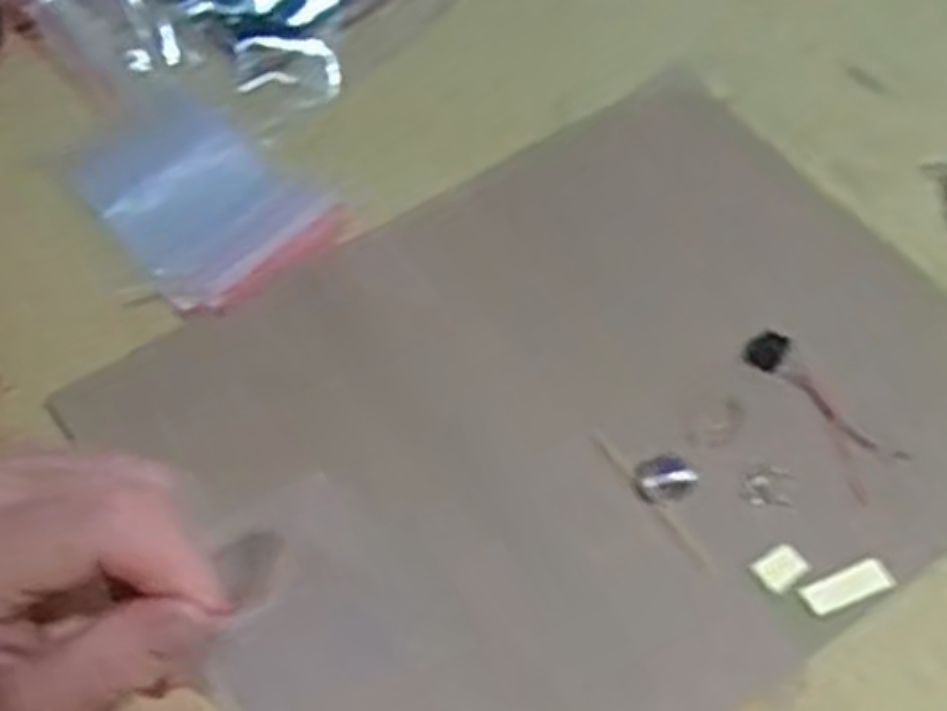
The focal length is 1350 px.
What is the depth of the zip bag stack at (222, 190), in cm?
48.4
